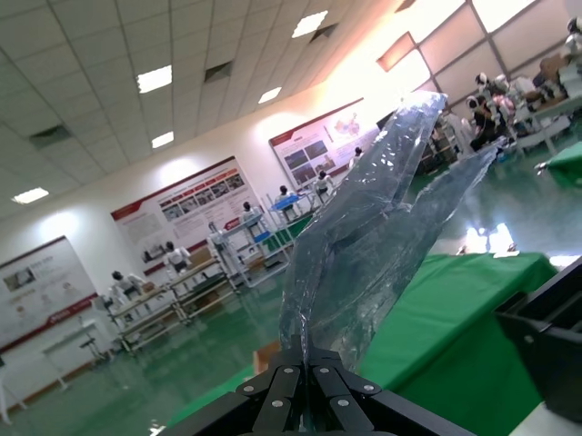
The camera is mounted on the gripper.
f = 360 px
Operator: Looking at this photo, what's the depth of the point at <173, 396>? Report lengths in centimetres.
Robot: 374.2
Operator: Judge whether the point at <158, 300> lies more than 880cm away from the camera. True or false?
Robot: False.
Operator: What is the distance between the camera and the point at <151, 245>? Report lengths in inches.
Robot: 286.7
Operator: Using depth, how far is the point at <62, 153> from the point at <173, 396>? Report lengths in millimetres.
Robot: 4147
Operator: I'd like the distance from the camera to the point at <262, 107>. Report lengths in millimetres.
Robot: 8265
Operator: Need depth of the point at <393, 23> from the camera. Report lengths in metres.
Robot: 7.514
